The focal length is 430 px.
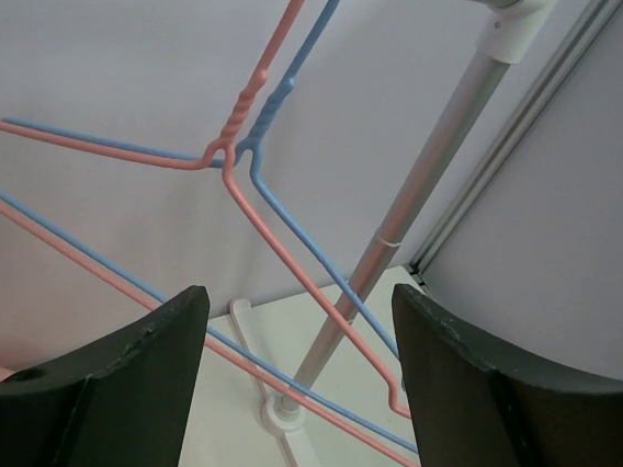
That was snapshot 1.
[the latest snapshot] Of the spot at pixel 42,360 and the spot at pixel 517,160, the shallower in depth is the spot at pixel 42,360.
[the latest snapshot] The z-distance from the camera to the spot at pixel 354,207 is 65.1 centimetres.
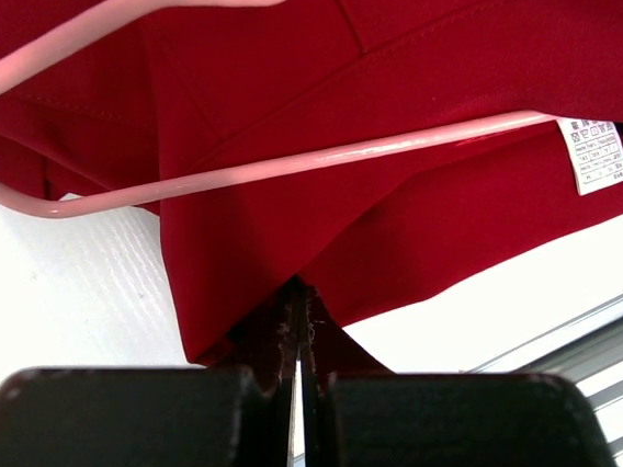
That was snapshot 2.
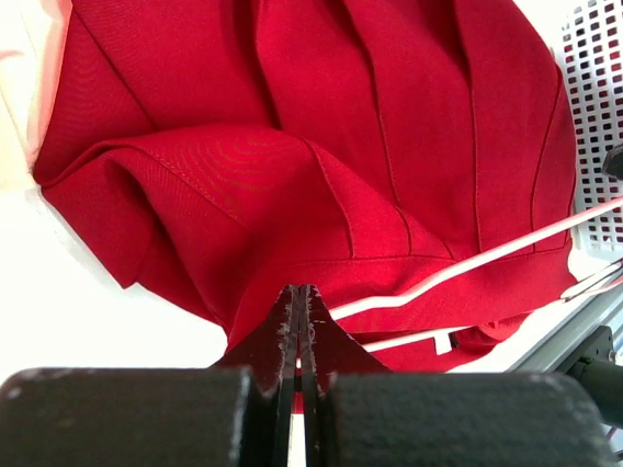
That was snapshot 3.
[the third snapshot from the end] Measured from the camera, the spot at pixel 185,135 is 40.7 centimetres away.
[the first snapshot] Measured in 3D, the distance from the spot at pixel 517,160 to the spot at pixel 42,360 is 77.3 centimetres.
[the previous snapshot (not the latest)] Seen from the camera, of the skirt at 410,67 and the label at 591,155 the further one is the label.
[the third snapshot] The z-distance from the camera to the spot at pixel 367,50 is 22.7 centimetres.
